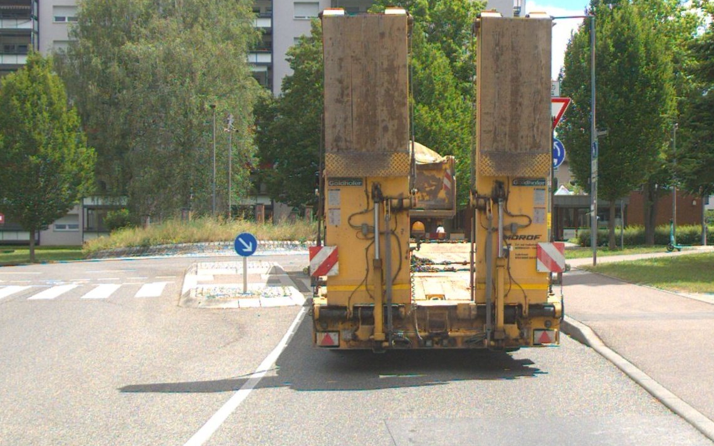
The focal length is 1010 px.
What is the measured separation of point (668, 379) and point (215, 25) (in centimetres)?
6111

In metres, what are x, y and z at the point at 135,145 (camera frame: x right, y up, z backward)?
(-13.17, 4.39, -61.20)

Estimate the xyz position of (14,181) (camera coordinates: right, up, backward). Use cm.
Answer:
(-1758, 204, -5330)

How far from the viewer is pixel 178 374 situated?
400 inches

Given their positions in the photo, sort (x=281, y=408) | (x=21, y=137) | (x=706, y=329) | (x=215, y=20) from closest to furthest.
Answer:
1. (x=281, y=408)
2. (x=706, y=329)
3. (x=21, y=137)
4. (x=215, y=20)

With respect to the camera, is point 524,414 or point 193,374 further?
point 193,374

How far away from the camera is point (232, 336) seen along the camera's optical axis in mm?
13493

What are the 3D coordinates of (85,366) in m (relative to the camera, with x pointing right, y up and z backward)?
(-2.85, -1.44, -10.85)

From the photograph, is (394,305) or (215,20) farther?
(215,20)

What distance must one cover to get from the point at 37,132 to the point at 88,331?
136 feet

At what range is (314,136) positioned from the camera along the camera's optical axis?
2415 inches

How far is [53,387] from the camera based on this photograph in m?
9.48

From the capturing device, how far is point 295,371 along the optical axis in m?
10.3

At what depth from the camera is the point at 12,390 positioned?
9.44 metres

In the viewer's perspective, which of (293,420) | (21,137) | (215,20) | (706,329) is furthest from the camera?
(215,20)

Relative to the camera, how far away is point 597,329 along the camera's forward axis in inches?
503

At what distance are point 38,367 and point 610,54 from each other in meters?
30.2

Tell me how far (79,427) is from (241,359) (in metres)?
3.68

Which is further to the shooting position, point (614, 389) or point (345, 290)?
point (345, 290)

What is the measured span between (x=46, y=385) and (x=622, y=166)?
3121 cm

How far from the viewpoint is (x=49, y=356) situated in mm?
11776

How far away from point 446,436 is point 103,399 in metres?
3.29

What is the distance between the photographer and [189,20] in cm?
6284
